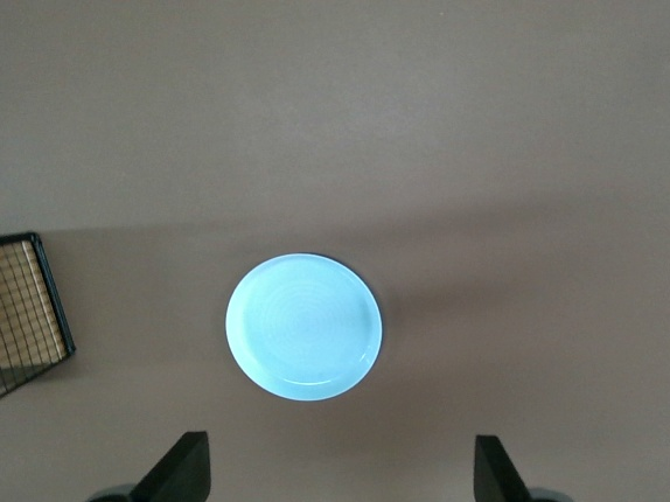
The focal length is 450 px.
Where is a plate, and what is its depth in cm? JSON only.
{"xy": [301, 315], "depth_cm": 54.7}
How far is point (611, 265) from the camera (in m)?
0.53
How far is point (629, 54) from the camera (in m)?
0.47
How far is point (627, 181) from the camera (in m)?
0.50
